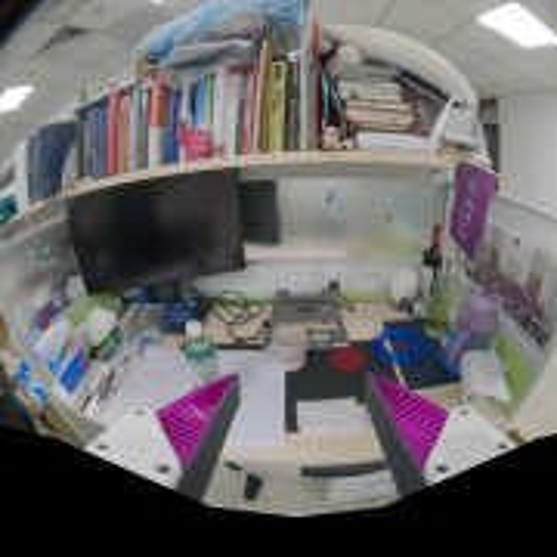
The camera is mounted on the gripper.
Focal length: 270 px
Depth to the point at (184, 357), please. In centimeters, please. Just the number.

70.0

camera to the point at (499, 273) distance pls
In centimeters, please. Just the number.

46.0

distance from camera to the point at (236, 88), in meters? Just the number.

0.504

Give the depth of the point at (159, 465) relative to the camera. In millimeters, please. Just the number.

65

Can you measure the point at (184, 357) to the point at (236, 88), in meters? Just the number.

0.701

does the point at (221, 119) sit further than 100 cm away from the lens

no

